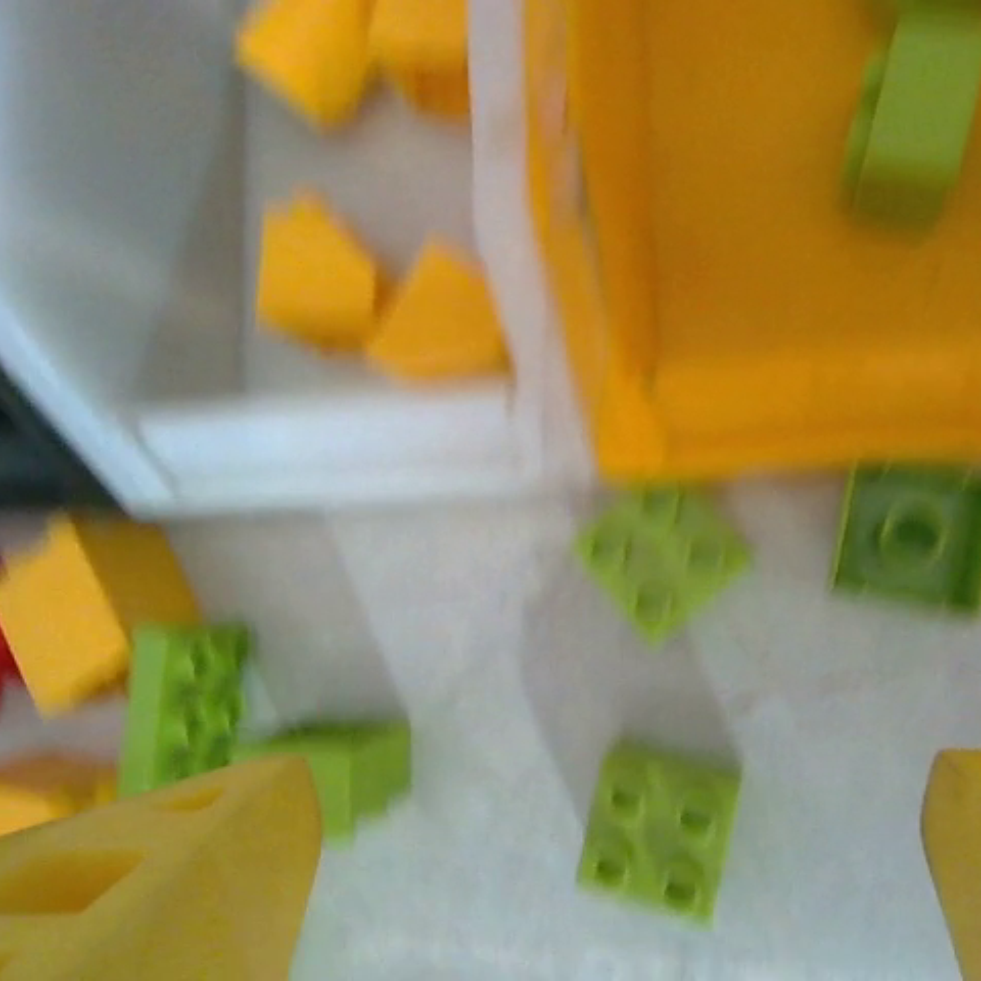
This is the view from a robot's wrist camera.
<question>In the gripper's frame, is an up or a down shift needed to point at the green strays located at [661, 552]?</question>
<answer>down</answer>
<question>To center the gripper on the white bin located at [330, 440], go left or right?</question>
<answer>left</answer>
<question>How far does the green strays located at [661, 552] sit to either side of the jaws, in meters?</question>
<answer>0.011 right</answer>
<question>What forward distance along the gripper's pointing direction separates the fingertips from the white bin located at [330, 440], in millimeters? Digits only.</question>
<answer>100</answer>
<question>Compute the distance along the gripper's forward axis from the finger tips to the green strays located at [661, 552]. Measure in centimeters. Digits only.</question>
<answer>9.1</answer>
